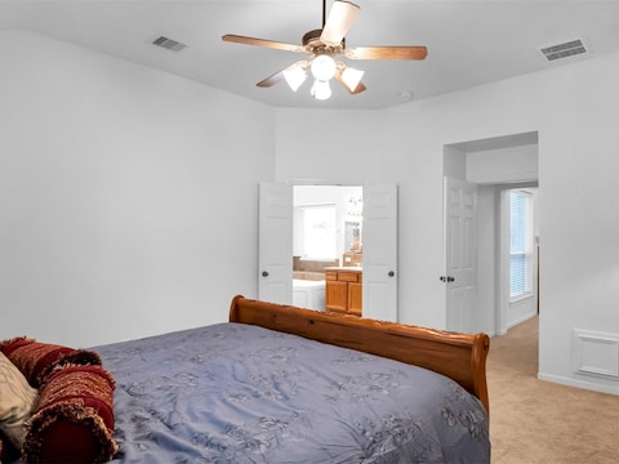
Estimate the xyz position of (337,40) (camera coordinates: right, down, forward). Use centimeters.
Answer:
(16, -105, 237)

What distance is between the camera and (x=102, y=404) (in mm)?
1278

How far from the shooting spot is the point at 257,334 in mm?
2547

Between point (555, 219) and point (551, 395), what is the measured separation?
1.52 metres

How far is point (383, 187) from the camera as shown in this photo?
4894 mm

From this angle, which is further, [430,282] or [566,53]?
[430,282]

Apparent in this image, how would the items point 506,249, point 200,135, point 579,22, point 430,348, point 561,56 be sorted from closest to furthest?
point 430,348
point 579,22
point 561,56
point 200,135
point 506,249

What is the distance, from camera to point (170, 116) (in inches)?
167

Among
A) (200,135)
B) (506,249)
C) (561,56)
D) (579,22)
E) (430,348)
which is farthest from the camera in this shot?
(506,249)

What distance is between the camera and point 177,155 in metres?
4.29

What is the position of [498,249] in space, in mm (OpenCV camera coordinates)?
(2508, 231, 5576)

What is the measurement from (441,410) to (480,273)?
4173 millimetres

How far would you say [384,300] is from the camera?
4.93 metres

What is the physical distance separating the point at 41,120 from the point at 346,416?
3.31 m

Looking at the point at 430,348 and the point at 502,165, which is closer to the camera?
the point at 430,348

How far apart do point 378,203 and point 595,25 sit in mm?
2583

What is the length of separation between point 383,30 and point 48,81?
8.49 feet

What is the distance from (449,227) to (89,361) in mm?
3741

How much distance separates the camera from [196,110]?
14.5 feet

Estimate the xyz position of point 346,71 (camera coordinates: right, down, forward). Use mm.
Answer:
(234, -1004, 2697)

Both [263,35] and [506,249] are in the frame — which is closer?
[263,35]

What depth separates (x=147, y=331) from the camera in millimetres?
4042

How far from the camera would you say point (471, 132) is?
4374mm
